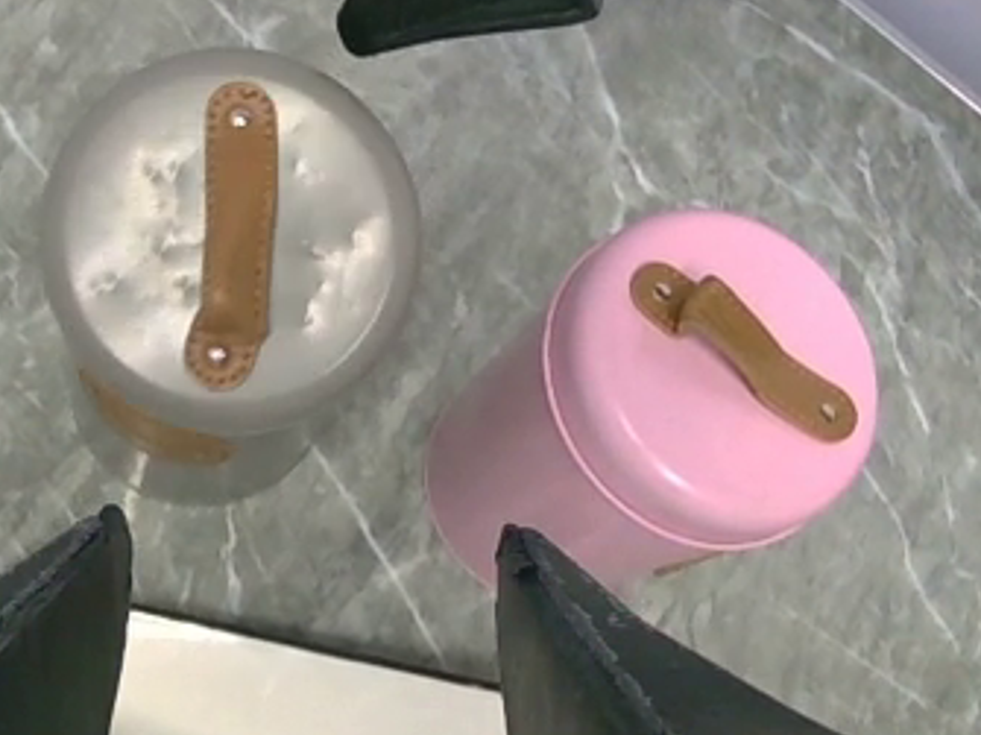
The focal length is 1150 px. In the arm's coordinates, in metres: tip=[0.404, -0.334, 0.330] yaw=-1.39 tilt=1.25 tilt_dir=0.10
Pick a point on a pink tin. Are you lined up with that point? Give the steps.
Pink tin: pixel (616, 434)
Going straight down, the gripper lands at: (163, 732)
Offset right in the image ≈ 0.116 m
Offset up in the image ≈ 0.075 m
Image right, in the arm's axes = (cos(yaw), sin(yaw)) = (cos(-1.39), sin(-1.39)) = (0.180, -0.984)
Image up, in the arm's axes = (-sin(yaw), cos(yaw)) = (0.984, 0.180)
Move = offset right × image right + offset up × image up = 0.116 × (0.180, -0.984) + 0.075 × (0.984, 0.180) = (0.095, -0.101) m
New position = tip + move = (0.404, -0.334) + (0.095, -0.101) = (0.499, -0.435) m
Distance to move = √(0.095² + (-0.101)²) = 0.139 m
Lined up (within 0.02 m)? 0.139 ≥ 0.02, so no
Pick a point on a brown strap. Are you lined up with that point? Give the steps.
Brown strap: pixel (689, 308)
Going straight down, the gripper lands at: (163, 732)
Offset right in the image ≈ 0.134 m
Offset up in the image ≈ 0.110 m
Image right, in the arm's axes = (cos(yaw), sin(yaw)) = (cos(-1.39), sin(-1.39)) = (0.180, -0.984)
Image up, in the arm's axes = (-sin(yaw), cos(yaw)) = (0.984, 0.180)
Move = offset right × image right + offset up × image up = 0.134 × (0.180, -0.984) + 0.110 × (0.984, 0.180) = (0.132, -0.112) m
New position = tip + move = (0.404, -0.334) + (0.132, -0.112) = (0.536, -0.446) m
Distance to move = √(0.132² + (-0.112)²) = 0.173 m
Lined up (within 0.02 m)? 0.173 ≥ 0.02, so no
